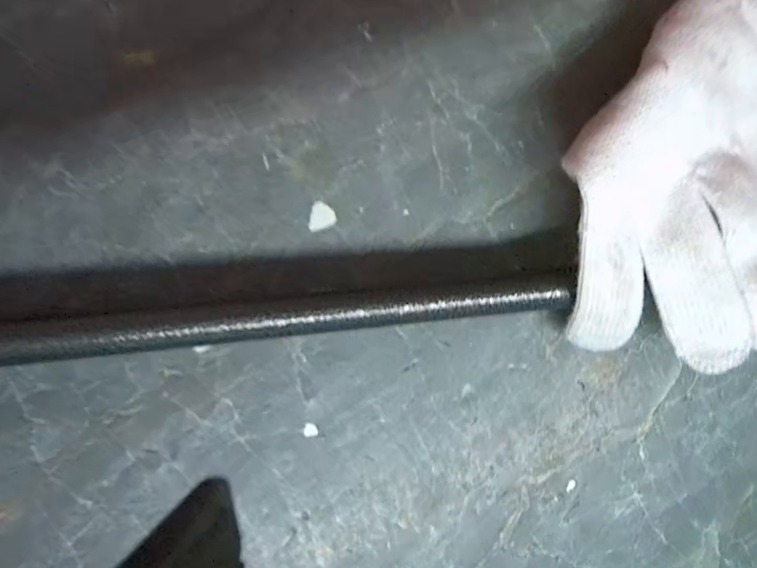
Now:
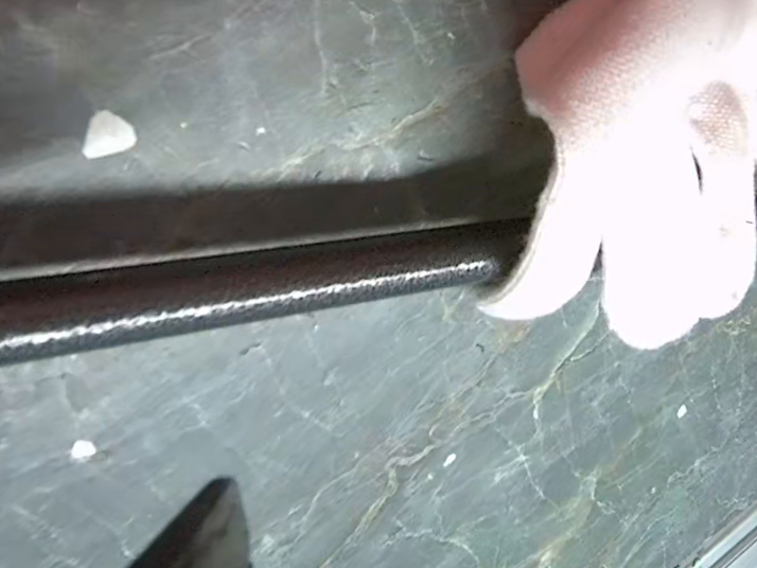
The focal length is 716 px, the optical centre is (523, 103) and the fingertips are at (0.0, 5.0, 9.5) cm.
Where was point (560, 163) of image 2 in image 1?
[585, 198]
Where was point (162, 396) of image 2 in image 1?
[357, 396]
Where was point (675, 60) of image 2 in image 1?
[664, 127]
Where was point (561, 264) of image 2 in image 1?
[610, 283]
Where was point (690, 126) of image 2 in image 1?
[698, 181]
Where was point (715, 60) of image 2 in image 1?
[709, 133]
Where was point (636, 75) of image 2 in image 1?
[630, 136]
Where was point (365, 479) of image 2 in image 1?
[503, 491]
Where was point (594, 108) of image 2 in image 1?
[600, 158]
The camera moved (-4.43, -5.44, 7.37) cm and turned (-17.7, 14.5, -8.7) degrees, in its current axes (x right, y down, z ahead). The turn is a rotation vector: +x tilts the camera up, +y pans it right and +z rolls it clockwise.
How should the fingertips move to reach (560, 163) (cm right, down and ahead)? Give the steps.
Same point in image 1: (585, 198)
Lens distortion: small
Without the rotation = (585, 198) rotated by (17.7, -14.5, 8.7) degrees = (403, -31)
Disparity in y = -31 - 163 = -194 px
Pixels from centre = -31 - 103 = -134 px
Depth = (focal length * move down - pixels from centre * move ahead) / disparity = (716 * (-5.44) - (-134) * 7.37) / (-194) = (-3895.04 - (-987.58)) / (-194) = -2907.46 / (-194) = 15.0 cm
Right of the camera = (x - centre x) * depth / focal length = (560 - 523) * 15.0 / 716 = 0.8 cm
Down from the camera = (y - centre y) * depth / focal length = (163 - 103) * 15.0 / 716 = 1.3 cm
From the fingertips = (right, down, depth) - fingertips = (0.8, 1.3, 15.0) - (0.0, 5.0, 9.5) = (0.8, -3.7, 5.5) cm
If I closed now, would that point be between the fingertips? no
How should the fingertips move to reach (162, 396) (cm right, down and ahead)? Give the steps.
Same point in image 1: (357, 396)
Lens distortion: small
Without the rotation = (357, 396) rotated by (17.7, -14.5, 8.7) degrees = (141, 134)
Disparity in y = 134 - 396 = -262 px
Pixels from centre = 134 - 103 = 31 px
Depth = (focal length * move down - pixels from centre * move ahead) / disparity = (716 * (-5.44) - 31 * 7.37) / (-262) = (-3895.04 - 228.47) / (-262) = -4123.51 / (-262) = 15.7 cm
Right of the camera ~ -7.9 cm
Down from the camera ~ 6.1 cm
From the fingertips = (right, down, depth) - fingertips = (-7.9, 6.1, 15.7) - (0.0, 5.0, 9.5) = (-7.9, 1.1, 6.2) cm
If I closed now, would that point be between the fingertips? no
